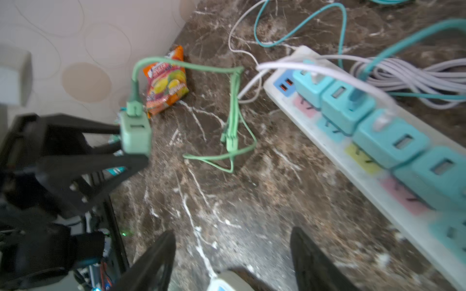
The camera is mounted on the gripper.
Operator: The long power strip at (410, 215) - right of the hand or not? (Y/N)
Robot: Y.
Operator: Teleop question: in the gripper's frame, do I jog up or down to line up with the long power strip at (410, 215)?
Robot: down
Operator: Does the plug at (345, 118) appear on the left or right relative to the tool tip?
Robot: right
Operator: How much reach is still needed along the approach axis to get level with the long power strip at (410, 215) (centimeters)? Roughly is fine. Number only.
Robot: 4
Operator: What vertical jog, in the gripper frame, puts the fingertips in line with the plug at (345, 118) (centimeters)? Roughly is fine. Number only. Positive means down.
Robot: -4
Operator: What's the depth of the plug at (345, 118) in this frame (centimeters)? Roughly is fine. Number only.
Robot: 15
